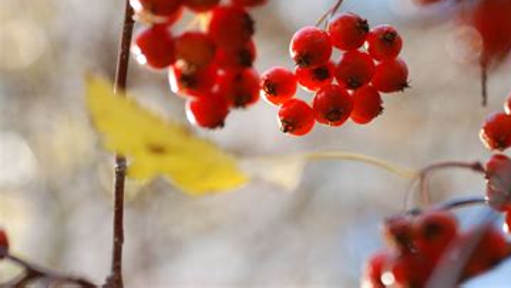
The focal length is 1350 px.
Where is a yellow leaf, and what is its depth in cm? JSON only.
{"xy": [160, 144], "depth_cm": 21.5}
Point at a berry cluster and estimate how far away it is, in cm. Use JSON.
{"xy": [217, 17], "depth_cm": 21.8}
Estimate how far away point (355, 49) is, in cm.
25.0
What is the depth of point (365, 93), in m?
0.25
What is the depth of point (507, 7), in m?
0.19
